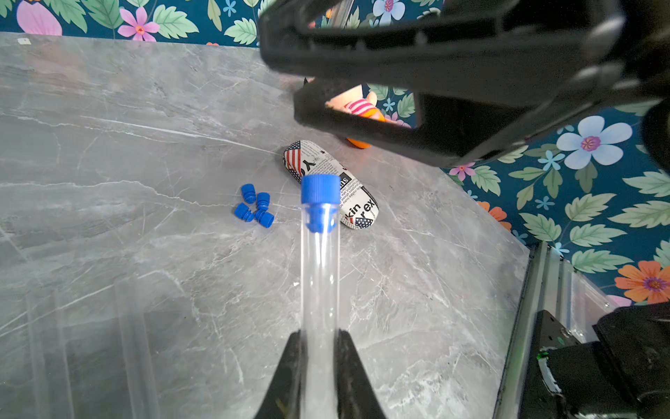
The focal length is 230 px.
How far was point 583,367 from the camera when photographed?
0.265 m

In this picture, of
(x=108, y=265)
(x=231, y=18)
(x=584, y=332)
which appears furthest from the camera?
(x=231, y=18)

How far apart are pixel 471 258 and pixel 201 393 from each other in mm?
400

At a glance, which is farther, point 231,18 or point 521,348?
point 231,18

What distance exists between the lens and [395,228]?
1.184ft

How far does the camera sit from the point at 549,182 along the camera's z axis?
0.467 metres

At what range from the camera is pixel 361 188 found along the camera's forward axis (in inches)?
12.83

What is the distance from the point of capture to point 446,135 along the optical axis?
0.346 ft

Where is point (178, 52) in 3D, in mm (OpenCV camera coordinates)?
(-261, -265, 422)

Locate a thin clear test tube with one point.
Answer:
[319, 282]

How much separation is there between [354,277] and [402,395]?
115 millimetres

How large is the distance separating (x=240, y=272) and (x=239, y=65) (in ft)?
1.361

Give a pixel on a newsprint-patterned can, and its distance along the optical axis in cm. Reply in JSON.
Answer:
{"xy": [357, 198], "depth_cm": 31.3}

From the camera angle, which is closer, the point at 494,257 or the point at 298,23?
the point at 298,23

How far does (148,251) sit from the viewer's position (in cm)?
21.9

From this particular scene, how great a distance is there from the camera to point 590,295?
1.461 ft

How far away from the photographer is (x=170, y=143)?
300 mm

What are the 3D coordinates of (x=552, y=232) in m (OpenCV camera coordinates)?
(0.478, 0.044, 0.490)

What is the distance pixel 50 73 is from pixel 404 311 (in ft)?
1.710
